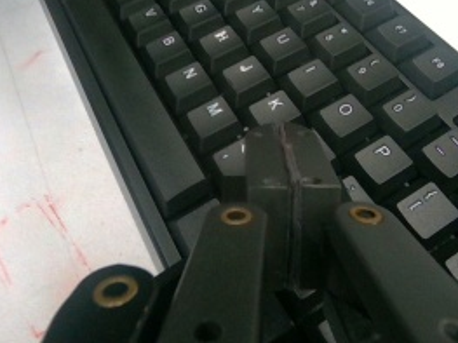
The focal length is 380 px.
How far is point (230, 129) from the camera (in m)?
0.13
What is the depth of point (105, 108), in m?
0.14
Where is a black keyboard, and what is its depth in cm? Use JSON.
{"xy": [229, 32], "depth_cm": 14.8}
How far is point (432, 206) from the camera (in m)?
0.11
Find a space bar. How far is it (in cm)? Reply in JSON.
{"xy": [178, 183], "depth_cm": 11.9}
